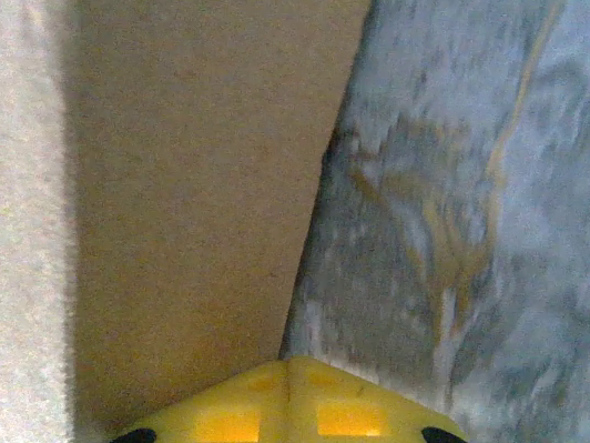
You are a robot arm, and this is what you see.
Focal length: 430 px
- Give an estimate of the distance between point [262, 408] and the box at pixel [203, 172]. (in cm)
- The distance from point [262, 408] to the box at pixel [203, 172] is 3.9 cm.
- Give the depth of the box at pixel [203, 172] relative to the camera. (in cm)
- In camera coordinates, the box at pixel [203, 172] has a depth of 5.7 cm.
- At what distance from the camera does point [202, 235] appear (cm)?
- From the lens, point [202, 235] is about 6.2 cm away.
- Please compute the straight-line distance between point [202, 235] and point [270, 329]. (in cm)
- The distance of point [202, 235] from point [270, 329] is about 3.4 cm.
